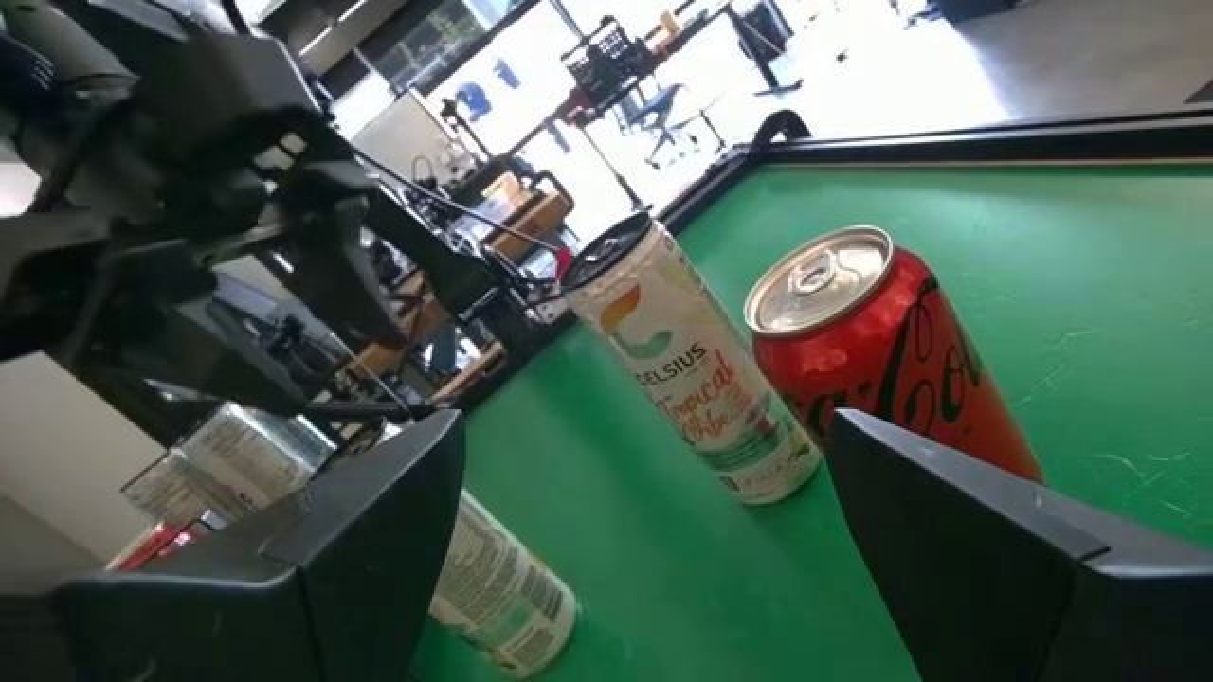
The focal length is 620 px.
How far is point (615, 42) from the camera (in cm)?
357.7
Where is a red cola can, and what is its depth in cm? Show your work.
Pixel: (865, 349)
Endpoints: (805, 426), (967, 338)
Span in the image = sqrt((967 - 805)**2 + (426 - 338)**2) = 184 px
Physical span ~ 5.8 cm
Depth = focal length * physical span / span in the image = 620 * 5.8 / 184 = 19.5 cm
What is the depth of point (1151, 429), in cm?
23.4
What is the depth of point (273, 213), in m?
0.295
